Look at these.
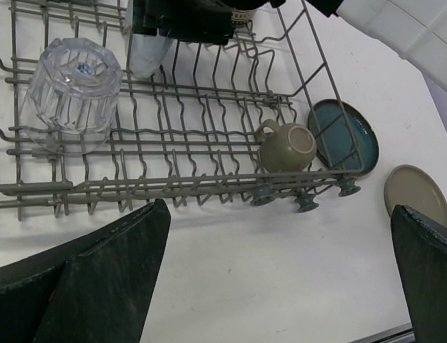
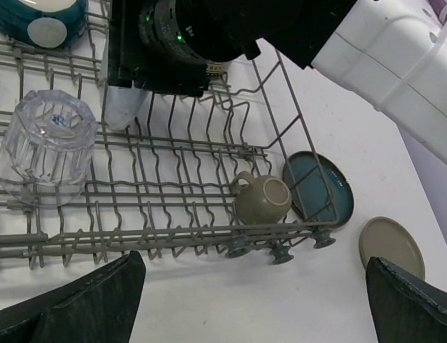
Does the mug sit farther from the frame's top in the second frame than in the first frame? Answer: yes
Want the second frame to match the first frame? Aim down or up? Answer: down
